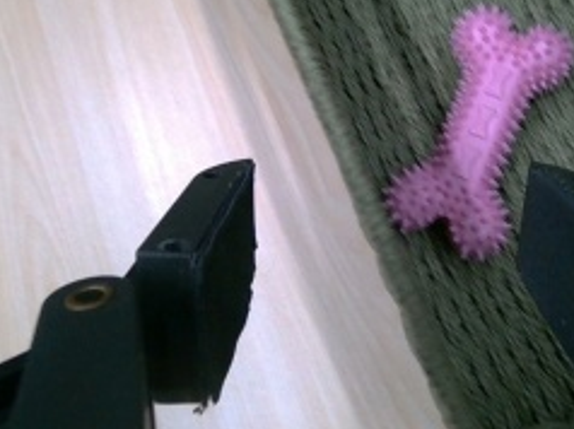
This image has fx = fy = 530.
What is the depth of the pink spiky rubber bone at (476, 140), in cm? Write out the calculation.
Actual size ≈ 9.5 cm
Opposite edges: (445, 218), (521, 34)
Size in pixels = √((521 − 445)² + (218 − 34)²) = 199 px
Distance from the camera = focal length × actual size / size in pixels = 530 × 9.5 / 199 = 25.3 cm
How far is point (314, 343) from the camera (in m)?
0.261
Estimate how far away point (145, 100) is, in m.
0.301
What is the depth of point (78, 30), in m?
0.317
